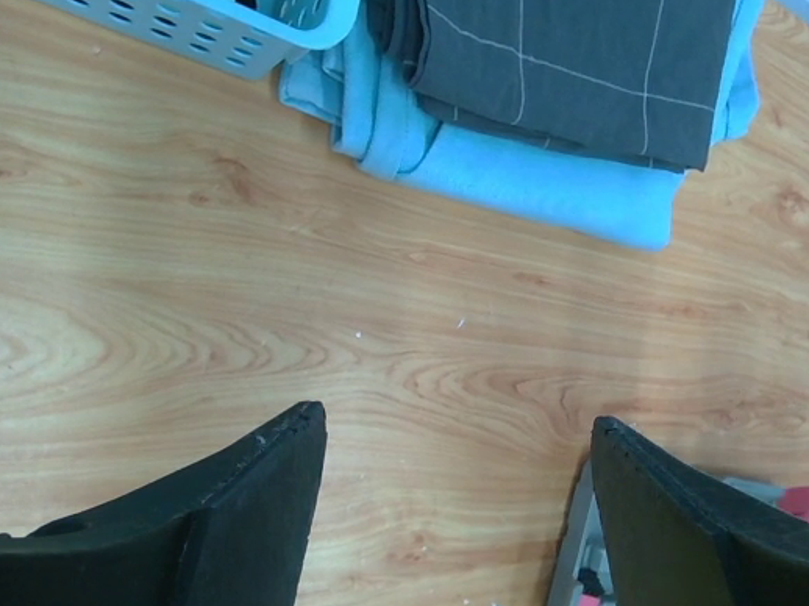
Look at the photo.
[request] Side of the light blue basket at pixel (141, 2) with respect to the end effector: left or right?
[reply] left
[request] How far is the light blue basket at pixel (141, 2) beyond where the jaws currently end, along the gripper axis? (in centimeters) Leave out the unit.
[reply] 15.1
